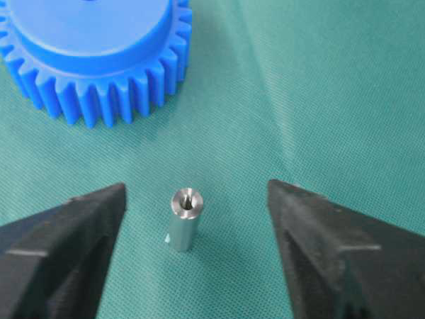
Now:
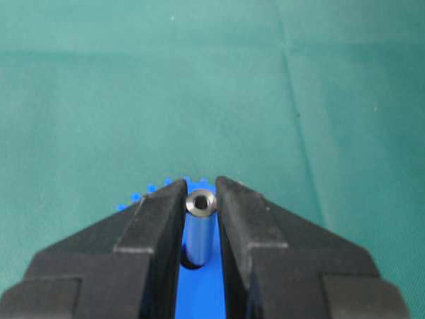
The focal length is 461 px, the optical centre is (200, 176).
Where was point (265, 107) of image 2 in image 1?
out of view
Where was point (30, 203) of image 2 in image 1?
out of view
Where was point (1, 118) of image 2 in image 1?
out of view
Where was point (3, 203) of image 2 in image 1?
out of view
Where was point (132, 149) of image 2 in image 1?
out of view
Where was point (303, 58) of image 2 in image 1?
out of view
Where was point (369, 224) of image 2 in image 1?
out of view
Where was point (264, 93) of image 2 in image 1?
out of view
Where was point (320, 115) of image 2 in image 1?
out of view
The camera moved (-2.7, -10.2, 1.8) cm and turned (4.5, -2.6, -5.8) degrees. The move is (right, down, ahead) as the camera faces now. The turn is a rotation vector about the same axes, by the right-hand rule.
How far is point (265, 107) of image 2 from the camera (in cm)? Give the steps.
In image 1: out of view, so can't triangulate
Depth by eye ≈ 24.1 cm
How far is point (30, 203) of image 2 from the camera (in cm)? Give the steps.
In image 1: out of view, so can't triangulate
Depth by eye ≈ 20.6 cm
